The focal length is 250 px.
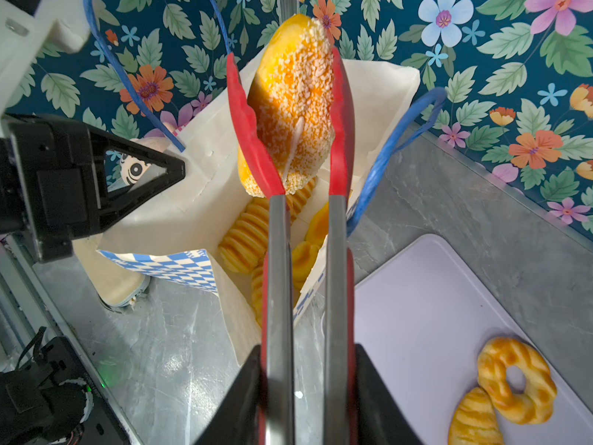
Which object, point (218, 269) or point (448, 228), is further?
point (448, 228)

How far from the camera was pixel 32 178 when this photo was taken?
0.123 meters

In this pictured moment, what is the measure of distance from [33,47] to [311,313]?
0.400 meters

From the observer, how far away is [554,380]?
355 millimetres

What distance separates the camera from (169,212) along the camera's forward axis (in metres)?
0.227

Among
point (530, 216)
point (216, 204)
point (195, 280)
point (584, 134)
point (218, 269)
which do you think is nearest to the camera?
point (218, 269)

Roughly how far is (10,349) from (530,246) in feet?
2.941

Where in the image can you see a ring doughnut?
(516, 381)

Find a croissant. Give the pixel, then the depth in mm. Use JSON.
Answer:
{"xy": [475, 419], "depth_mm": 334}

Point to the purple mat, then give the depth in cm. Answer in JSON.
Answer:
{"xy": [434, 308], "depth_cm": 41.2}

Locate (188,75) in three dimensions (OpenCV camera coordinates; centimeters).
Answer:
(-23.2, -29.9, 54.0)

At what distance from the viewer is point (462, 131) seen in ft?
1.644

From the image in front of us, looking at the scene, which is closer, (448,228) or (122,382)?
(122,382)

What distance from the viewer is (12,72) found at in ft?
0.416

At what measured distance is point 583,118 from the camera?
352mm

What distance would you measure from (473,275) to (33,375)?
70.5cm

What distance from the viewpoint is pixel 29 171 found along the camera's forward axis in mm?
122

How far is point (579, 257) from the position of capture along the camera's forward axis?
431 millimetres

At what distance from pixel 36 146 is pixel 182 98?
20.23 inches

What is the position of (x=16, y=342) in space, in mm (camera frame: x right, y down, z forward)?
(-446, 178, 423)
